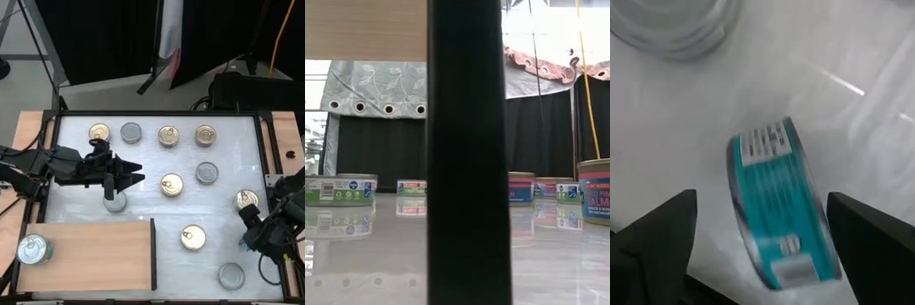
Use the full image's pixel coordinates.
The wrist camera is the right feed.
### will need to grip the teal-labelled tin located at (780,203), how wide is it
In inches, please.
1.2 in

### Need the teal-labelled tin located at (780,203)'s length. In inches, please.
2.7 in

